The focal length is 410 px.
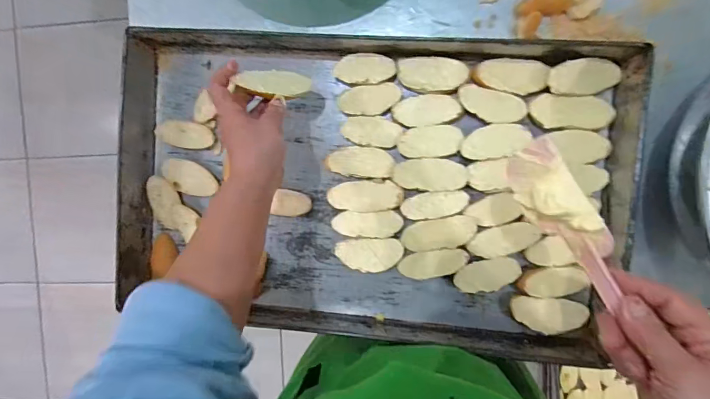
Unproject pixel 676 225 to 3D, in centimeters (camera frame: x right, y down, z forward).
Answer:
(37.3, 3.0, 47.0)

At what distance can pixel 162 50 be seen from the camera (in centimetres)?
56.0

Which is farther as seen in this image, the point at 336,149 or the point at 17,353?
the point at 17,353

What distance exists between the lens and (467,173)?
1.665 feet

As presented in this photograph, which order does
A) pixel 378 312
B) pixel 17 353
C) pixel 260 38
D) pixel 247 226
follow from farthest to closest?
pixel 17 353 > pixel 378 312 > pixel 260 38 > pixel 247 226

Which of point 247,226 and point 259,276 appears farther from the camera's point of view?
point 259,276

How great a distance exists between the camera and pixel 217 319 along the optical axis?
0.310 metres

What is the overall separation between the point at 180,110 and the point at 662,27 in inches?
24.45

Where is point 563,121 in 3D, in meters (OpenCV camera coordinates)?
(0.257, -0.096, 0.501)

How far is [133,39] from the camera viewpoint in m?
0.509

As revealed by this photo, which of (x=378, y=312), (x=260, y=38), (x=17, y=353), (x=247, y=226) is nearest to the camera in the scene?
(x=247, y=226)

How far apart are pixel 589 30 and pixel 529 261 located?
0.290m

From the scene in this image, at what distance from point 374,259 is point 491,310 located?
16.8 cm

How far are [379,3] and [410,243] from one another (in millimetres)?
312

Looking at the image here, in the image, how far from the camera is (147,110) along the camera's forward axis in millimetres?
557

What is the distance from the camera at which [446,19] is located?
518 mm

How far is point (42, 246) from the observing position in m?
1.431

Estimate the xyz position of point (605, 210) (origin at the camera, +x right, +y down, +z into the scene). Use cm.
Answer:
(30.6, 1.4, 49.6)

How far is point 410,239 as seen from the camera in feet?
1.730

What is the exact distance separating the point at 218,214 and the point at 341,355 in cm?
27.8

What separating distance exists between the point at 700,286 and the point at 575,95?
262mm

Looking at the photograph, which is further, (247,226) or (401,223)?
(401,223)

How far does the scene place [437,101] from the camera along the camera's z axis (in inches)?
20.02
